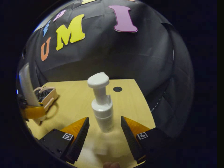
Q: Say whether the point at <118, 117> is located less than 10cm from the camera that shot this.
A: no
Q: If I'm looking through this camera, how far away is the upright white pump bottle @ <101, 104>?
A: 14.5cm
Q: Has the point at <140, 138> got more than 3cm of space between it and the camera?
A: yes
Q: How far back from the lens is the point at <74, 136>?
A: 6.3cm
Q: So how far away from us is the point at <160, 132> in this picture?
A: 6.2cm
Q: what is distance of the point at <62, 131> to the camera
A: 6.2cm
